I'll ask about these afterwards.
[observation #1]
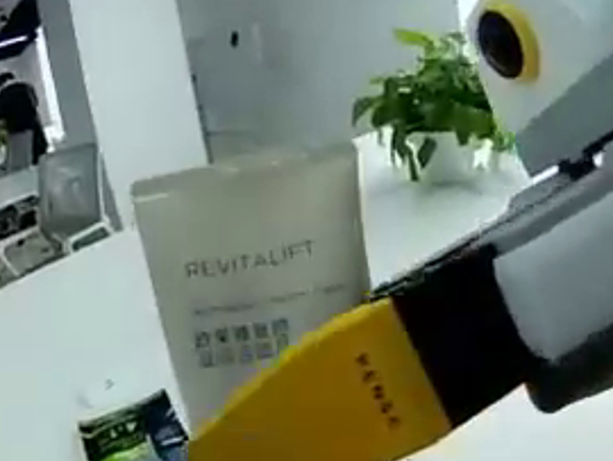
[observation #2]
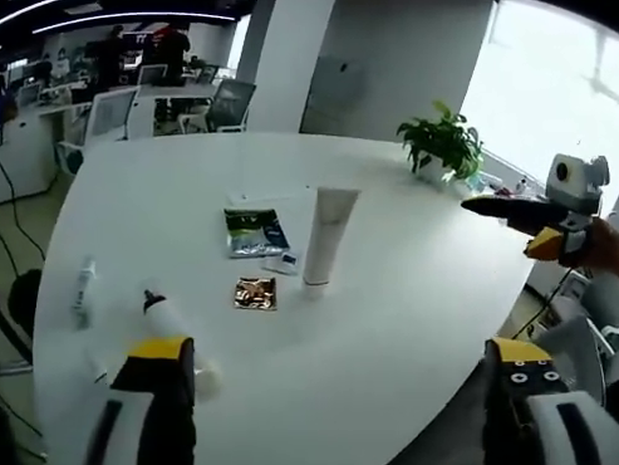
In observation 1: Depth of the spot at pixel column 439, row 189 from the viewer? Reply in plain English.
It's roughly 104 centimeters from the lens.

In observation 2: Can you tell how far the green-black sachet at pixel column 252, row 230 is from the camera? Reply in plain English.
Around 52 centimeters.

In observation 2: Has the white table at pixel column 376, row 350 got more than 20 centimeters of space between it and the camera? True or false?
true

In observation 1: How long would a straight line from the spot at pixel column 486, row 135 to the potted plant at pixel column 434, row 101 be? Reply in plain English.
16 centimeters

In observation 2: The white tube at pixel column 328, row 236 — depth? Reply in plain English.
Close to 35 centimeters.

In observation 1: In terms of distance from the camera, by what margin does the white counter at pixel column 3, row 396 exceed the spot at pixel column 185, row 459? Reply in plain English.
Roughly 13 centimeters.

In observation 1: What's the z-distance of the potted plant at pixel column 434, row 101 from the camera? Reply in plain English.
95 centimeters, roughly.

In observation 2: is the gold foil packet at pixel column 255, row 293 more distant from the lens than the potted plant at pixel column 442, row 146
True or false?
false

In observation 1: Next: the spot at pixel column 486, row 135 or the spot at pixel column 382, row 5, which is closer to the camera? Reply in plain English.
The spot at pixel column 486, row 135.

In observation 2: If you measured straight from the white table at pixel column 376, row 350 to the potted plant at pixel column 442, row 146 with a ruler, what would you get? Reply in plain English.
Roughly 92 centimeters in a straight line.

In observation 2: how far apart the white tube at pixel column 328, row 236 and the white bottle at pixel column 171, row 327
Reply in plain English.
Best guess: 23 centimeters.

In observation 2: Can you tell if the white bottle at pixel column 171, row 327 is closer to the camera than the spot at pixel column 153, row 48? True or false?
true

